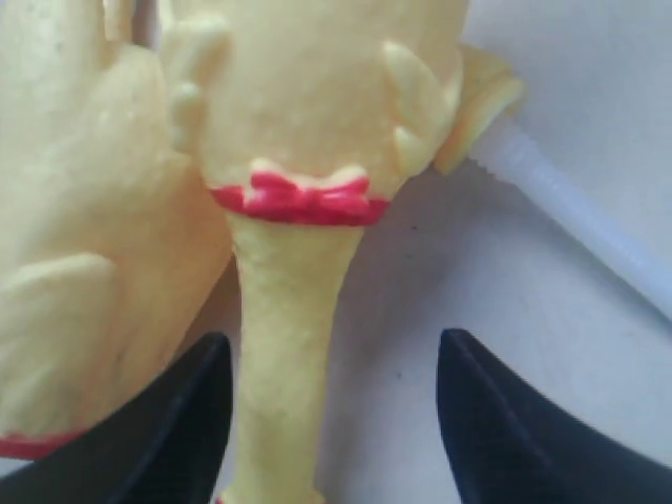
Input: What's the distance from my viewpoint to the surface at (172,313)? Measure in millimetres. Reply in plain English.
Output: Looking through the camera, the surface at (172,313) is about 168 millimetres away.
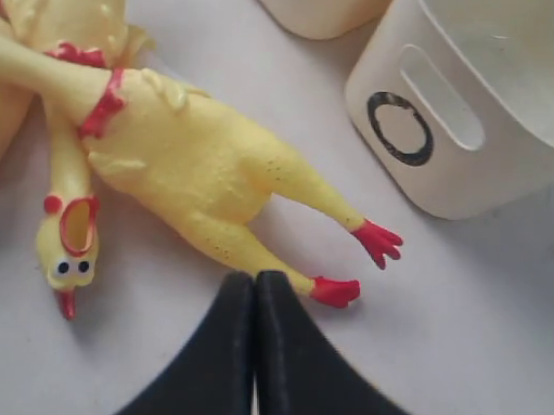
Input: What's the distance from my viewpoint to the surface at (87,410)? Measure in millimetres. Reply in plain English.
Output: Looking through the camera, the surface at (87,410) is about 330 millimetres away.
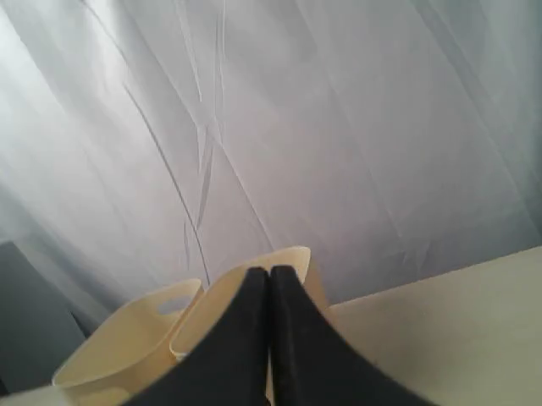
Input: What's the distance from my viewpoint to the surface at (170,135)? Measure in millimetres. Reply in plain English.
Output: Looking through the camera, the surface at (170,135) is about 876 millimetres away.
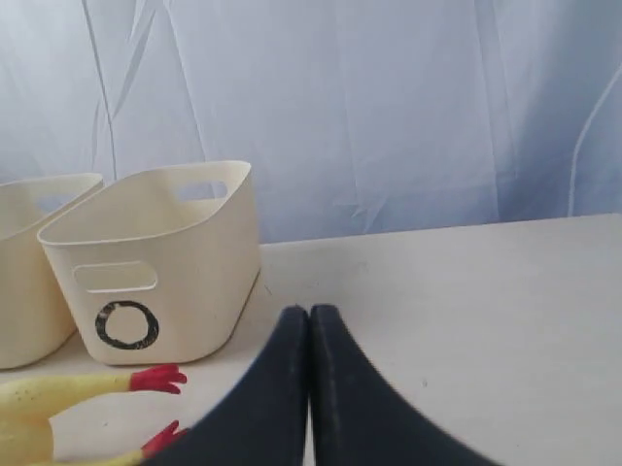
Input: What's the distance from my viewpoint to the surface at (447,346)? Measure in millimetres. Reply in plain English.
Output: Looking through the camera, the surface at (447,346) is about 462 millimetres away.
